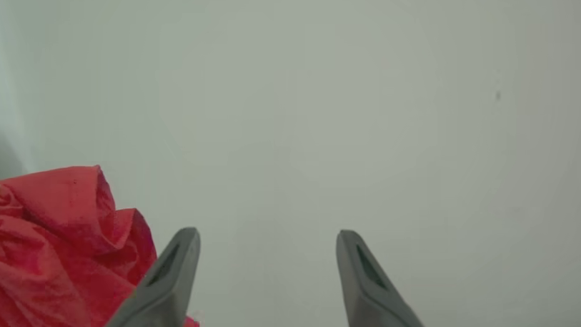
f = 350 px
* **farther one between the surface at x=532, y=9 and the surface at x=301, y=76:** the surface at x=301, y=76
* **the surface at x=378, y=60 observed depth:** 54.3 cm
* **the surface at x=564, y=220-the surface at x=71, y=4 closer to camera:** the surface at x=564, y=220
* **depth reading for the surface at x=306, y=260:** 64.5 cm
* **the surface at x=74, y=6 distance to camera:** 65.4 cm
